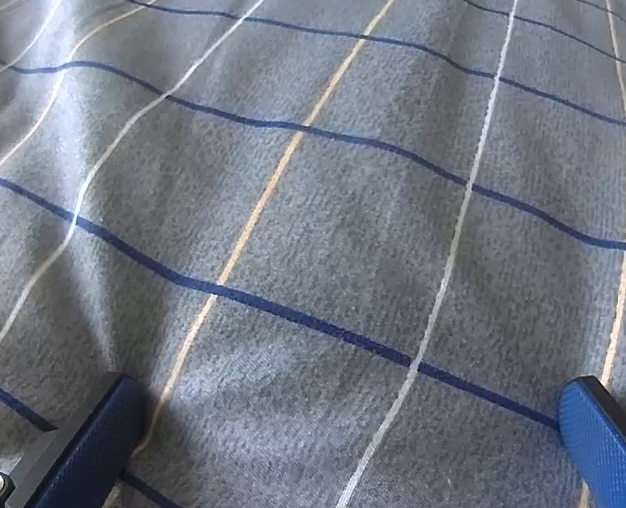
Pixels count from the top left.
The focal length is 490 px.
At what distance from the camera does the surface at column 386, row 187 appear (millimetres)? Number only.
120

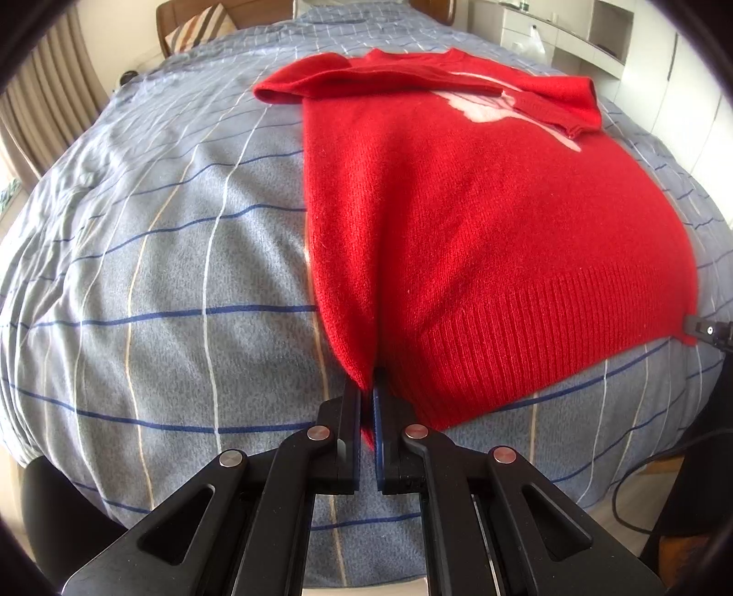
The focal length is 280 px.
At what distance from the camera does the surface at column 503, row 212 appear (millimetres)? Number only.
110

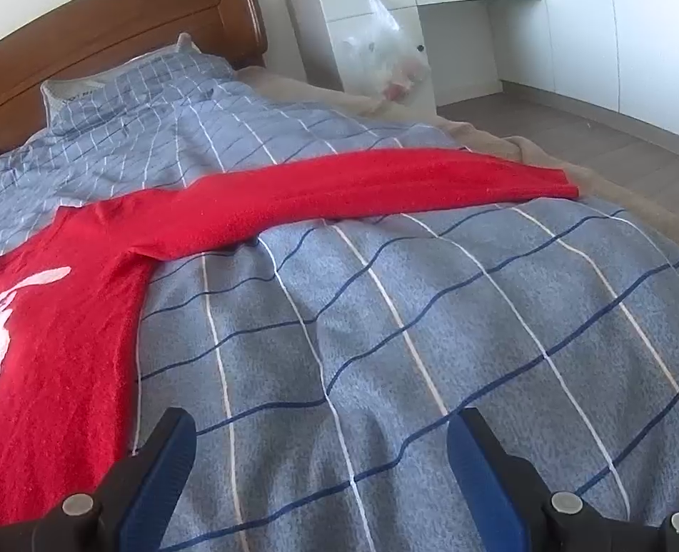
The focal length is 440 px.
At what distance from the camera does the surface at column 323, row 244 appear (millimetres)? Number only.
258

